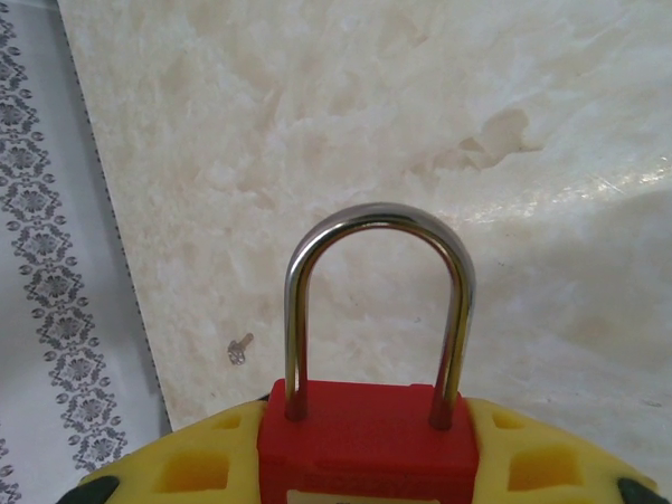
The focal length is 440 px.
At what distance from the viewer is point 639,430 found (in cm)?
22.6

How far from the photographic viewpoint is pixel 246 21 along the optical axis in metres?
0.36

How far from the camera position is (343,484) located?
7.0cm

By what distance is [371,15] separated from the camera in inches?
11.11

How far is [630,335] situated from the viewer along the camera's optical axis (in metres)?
0.22

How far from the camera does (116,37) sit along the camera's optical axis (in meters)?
0.50

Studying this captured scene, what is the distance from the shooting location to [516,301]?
0.839 ft

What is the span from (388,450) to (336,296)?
27.9 cm

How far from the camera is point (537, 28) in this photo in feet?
0.73

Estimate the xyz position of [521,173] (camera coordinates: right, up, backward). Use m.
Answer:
(0.102, 0.043, -0.241)

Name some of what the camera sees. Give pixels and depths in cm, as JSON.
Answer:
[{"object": "beige marbled tabletop", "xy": [314, 123], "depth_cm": 33.1}, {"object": "bowed silver steel shackle", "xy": [296, 335], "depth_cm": 7.7}]

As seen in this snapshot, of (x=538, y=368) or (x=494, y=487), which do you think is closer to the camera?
(x=494, y=487)

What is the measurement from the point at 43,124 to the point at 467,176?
62.2 cm

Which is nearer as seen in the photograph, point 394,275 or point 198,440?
point 198,440

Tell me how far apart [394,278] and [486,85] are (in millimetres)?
136

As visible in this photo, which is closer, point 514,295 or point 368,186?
point 514,295

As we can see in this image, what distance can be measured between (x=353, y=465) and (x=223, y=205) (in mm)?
382

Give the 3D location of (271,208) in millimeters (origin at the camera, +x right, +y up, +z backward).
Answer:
(-56, 37, -380)
